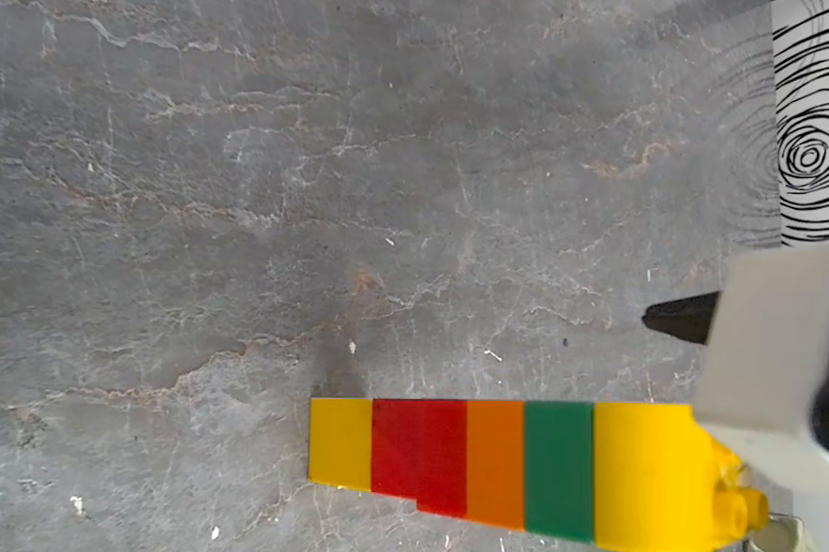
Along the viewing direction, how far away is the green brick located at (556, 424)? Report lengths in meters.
0.155
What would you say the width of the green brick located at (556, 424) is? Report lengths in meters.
0.017
